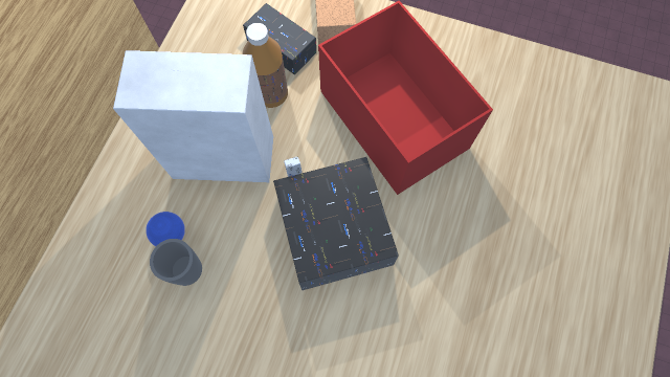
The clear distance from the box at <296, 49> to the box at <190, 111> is 125 millimetres.
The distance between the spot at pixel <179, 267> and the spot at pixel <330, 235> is 245 millimetres.
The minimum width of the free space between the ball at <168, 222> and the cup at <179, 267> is 7 millimetres.
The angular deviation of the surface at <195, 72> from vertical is 90°.
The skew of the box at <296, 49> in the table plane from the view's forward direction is 50°.
